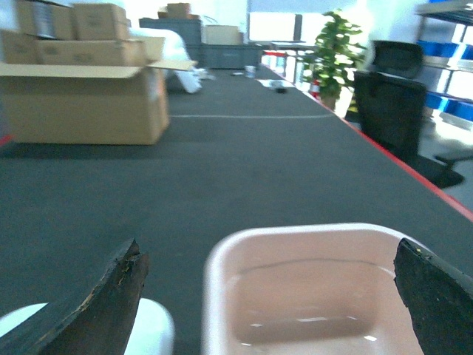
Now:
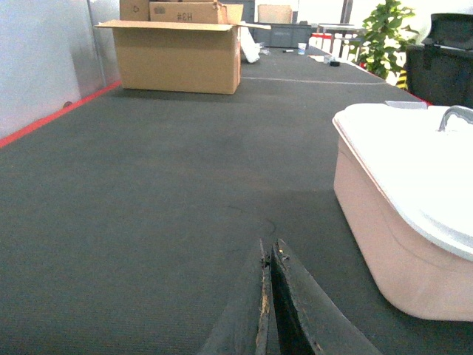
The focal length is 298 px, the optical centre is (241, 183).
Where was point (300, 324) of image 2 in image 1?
on the gripper
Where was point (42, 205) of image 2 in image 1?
out of view
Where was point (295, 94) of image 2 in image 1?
[228, 138]
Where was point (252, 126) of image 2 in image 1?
[160, 199]
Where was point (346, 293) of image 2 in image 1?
out of view
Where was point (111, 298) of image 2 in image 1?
out of view
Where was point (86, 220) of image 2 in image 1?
out of view
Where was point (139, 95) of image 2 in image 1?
[34, 152]
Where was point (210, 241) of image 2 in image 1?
out of view
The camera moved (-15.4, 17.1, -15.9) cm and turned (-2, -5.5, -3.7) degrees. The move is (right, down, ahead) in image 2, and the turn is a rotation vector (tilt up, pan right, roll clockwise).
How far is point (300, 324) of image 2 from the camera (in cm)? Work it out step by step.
Same point in image 1: it moves with the camera, so can't triangulate
Depth ≈ 6.3 cm
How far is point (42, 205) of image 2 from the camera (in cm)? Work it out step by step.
Same point in image 1: out of view, so can't triangulate
Depth ≈ 49.3 cm
